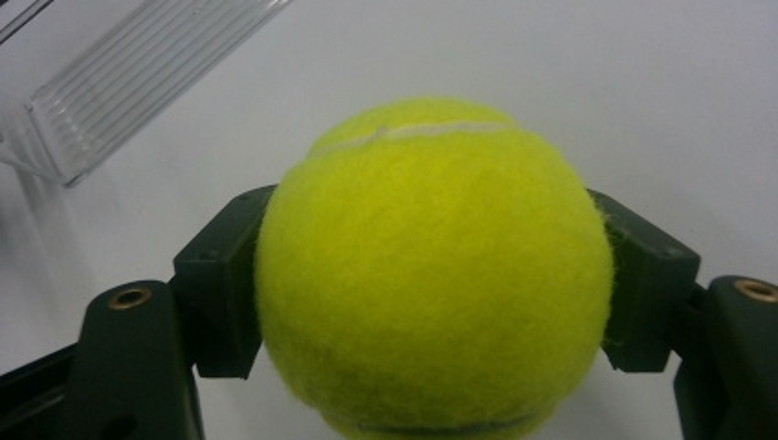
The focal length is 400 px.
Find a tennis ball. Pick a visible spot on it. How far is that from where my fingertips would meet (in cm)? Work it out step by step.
Where the fingertips would meet: at (419, 242), depth ≈ 11.2 cm
Tennis ball: at (433, 252), depth ≈ 6.0 cm
Ahead = object depth − fingertip depth = 6.0 − 11.2 = -5.2 cm
Right of the fingertips ≈ -0.2 cm
Down from the fingertips ≈ -0.2 cm
Distance = √(ahead² + right² + down²) = √((-5.2)² + (-0.2)² + (-0.2)²) = 5.2 cm
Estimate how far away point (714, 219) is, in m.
0.141
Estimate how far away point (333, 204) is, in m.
0.064
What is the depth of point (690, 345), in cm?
7.0
